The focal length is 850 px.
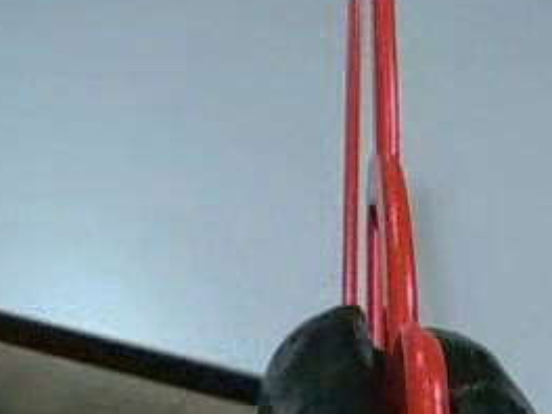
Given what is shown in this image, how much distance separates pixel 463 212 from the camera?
32.3 centimetres

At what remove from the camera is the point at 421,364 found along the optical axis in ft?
0.24

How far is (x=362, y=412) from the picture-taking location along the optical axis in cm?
6.9

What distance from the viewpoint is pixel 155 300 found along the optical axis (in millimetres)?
288

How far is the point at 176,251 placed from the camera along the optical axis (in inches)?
12.28

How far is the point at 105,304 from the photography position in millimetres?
288

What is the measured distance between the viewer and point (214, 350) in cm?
26.7

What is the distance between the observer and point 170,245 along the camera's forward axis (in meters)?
0.32
